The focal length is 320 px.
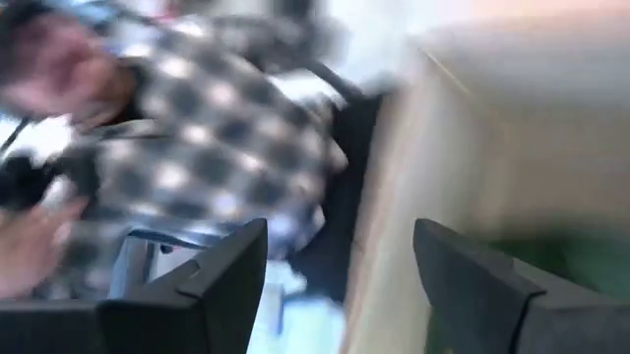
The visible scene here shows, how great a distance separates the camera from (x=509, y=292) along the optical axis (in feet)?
0.201

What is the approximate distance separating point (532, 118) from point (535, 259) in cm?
14.3

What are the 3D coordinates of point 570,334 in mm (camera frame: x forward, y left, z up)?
(49, -39, -24)

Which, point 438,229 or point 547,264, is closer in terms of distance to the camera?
point 438,229

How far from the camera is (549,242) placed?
0.305 meters

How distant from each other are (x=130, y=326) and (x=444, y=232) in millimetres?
76

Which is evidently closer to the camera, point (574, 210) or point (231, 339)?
point (231, 339)

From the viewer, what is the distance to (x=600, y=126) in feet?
0.971

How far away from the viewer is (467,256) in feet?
0.246

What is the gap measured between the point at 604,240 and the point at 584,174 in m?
0.063

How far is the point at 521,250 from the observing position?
31.9 centimetres

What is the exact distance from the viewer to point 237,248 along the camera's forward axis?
7.7cm

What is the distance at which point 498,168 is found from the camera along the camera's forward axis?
0.355m

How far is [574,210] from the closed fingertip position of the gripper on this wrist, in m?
0.304

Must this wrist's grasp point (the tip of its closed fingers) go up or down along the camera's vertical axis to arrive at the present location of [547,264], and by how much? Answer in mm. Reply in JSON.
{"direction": "down", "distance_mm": 64}

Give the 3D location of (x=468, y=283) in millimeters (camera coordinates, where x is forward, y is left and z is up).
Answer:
(75, -36, -25)

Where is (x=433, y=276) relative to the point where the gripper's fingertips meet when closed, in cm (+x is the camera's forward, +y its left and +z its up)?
(-1.7, -2.3, -1.0)

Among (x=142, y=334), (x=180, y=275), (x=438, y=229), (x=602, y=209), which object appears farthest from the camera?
(x=602, y=209)

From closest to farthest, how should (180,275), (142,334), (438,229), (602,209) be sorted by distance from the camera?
1. (142,334)
2. (180,275)
3. (438,229)
4. (602,209)

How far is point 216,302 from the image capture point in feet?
0.203

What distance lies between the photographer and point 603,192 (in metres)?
0.289

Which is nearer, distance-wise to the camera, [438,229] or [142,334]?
[142,334]

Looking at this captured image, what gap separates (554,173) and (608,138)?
5.2 cm

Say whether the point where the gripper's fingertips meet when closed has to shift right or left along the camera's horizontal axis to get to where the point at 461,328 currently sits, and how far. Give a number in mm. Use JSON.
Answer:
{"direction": "right", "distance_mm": 26}

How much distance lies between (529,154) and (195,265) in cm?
37.2

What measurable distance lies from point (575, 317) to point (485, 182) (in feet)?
1.138

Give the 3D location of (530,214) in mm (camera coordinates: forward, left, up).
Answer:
(325, -220, -38)
